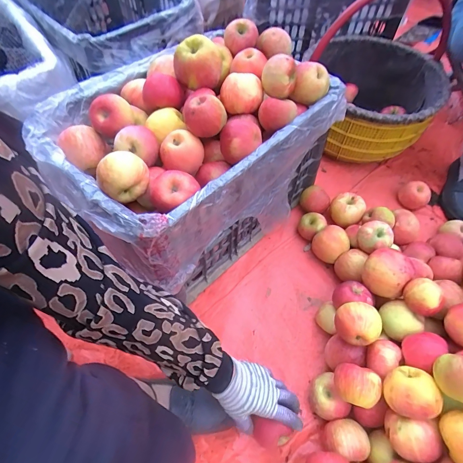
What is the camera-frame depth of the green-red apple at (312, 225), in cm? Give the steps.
Opposite edges: (301, 236), (322, 215)
True span across the line of sight ≈ 7.3 cm
Span in the image = √((322 − 301)² + (236 − 215)²) = 30 px
Focal length ≈ 310 px
Distance from the camera = focal length × true span ÷ span in the image = 310 × 7.3 ÷ 30 = 75.4 cm
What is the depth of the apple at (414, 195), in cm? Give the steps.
Opposite edges: (396, 195), (431, 195)
True span across the line of sight ≈ 8.8 cm
Span in the image = 431 − 396 = 35 px
Distance from the camera = focal length × true span ÷ span in the image = 310 × 8.8 ÷ 35 = 77.9 cm
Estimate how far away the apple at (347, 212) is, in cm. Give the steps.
Opposite edges: (329, 210), (366, 210)
True span across the line of sight ≈ 8.9 cm
Span in the image = 366 − 329 = 37 px
Distance from the camera = focal length × true span ÷ span in the image = 310 × 8.9 ÷ 37 = 74.6 cm
